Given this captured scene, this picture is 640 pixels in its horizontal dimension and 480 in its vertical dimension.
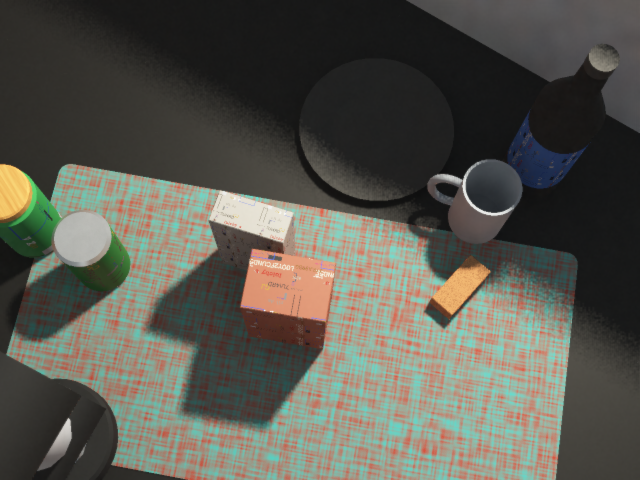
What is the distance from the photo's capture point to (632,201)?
3.774 feet

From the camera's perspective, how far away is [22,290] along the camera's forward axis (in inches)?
43.50

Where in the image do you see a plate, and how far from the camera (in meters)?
(376, 129), 1.170 meters

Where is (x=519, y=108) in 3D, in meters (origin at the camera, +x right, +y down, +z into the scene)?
(0.262, -0.173, 1.186)

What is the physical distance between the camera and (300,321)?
95.3 cm

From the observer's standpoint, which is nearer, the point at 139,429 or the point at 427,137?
the point at 139,429

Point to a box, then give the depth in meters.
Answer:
[287,298], 0.942 meters

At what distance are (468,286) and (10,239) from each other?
0.539 meters

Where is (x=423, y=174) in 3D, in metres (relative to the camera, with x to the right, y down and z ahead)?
(0.131, -0.083, 1.143)

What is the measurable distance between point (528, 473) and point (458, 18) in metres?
0.585

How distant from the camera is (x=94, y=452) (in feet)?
3.328

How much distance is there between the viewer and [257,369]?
3.541ft

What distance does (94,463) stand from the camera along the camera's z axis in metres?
1.011

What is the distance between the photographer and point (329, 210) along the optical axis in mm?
1139

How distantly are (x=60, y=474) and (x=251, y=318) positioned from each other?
0.254 m

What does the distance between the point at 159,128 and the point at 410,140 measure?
0.325m

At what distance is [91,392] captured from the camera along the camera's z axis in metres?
1.035

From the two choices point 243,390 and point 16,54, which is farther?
point 16,54

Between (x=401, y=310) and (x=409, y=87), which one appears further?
(x=409, y=87)
